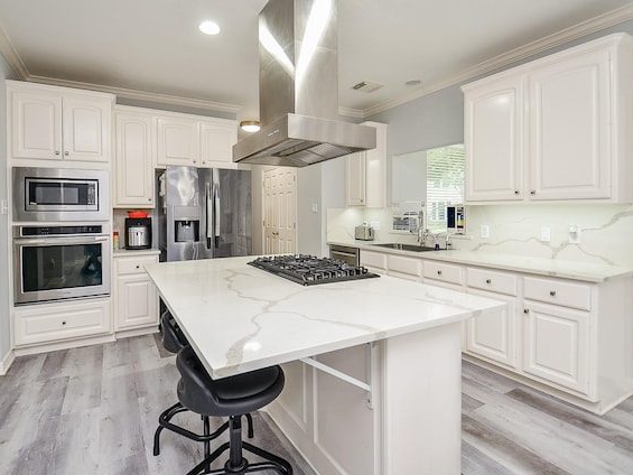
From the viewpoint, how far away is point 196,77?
388 centimetres

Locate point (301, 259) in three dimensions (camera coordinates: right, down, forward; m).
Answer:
(-0.10, 0.16, 2.71)

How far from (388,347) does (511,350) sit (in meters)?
1.86

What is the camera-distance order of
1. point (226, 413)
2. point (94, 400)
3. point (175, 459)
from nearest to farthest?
point (226, 413)
point (175, 459)
point (94, 400)

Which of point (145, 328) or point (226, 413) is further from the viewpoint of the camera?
point (145, 328)

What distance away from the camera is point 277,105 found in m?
2.24

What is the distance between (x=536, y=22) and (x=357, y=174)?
8.03 feet

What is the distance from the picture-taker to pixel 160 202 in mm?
4358

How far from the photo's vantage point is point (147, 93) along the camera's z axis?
4.32 metres

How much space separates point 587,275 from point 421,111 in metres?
2.62

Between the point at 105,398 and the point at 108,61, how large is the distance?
2.85m

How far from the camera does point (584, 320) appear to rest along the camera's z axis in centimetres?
233

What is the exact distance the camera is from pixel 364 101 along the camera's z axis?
471cm

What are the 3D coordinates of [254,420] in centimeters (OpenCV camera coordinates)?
(-37, 111, 231)

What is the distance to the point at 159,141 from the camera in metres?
4.17

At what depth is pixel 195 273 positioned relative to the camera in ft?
7.92

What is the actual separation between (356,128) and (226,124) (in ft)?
9.23

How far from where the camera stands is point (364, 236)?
492 cm

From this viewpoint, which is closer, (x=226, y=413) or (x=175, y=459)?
(x=226, y=413)

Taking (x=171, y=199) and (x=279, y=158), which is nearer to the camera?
(x=279, y=158)

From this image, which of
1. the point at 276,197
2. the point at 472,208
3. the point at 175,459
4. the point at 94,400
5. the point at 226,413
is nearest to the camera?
the point at 226,413

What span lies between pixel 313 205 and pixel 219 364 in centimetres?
428

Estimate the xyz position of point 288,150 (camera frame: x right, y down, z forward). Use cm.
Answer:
(-18, -56, 247)
